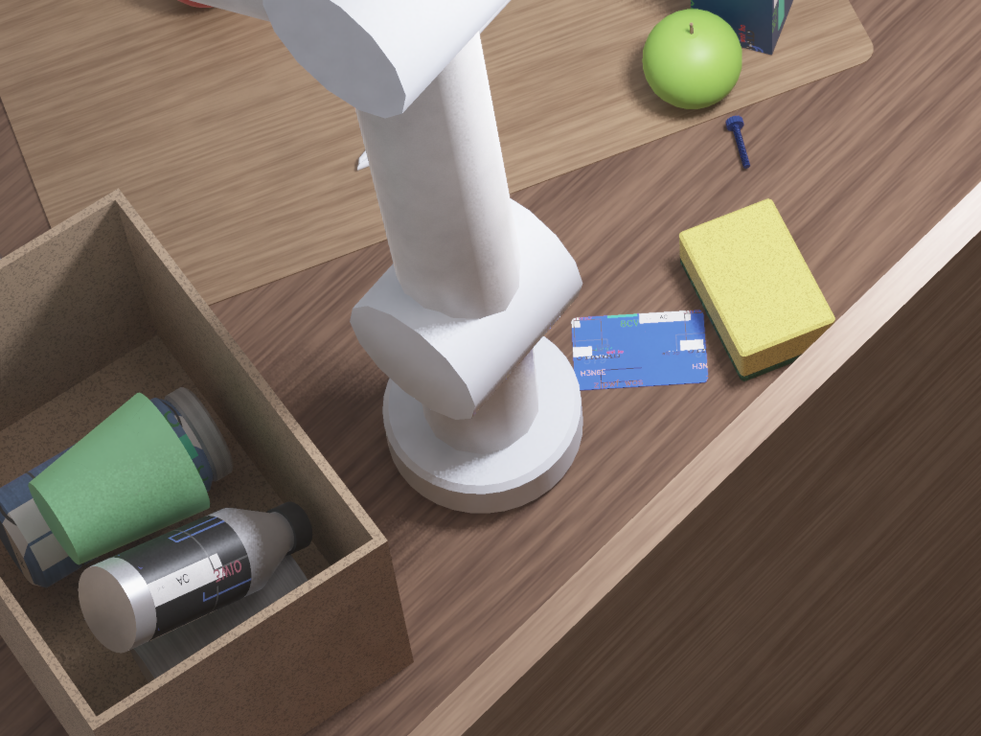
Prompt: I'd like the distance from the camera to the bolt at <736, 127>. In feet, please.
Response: approximately 7.4 feet

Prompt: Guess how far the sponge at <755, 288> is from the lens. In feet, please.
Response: approximately 7.1 feet

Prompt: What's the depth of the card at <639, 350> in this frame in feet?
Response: approximately 7.2 feet

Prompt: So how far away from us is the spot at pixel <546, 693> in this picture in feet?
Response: approximately 5.8 feet

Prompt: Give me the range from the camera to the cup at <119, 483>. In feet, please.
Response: approximately 6.6 feet

